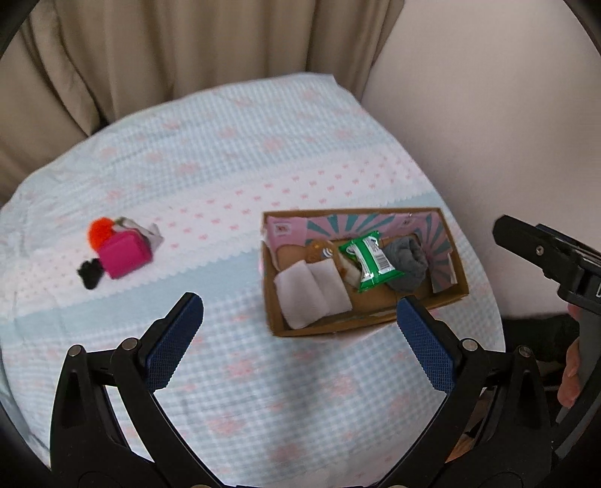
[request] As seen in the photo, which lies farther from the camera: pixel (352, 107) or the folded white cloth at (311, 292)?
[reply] pixel (352, 107)
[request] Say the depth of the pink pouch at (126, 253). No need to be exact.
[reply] approx. 35 centimeters
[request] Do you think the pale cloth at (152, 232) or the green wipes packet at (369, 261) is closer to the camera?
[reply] the green wipes packet
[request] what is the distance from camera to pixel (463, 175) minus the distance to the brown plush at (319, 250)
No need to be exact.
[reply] approx. 15 centimeters
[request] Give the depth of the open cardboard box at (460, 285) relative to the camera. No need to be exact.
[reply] approx. 32 centimeters
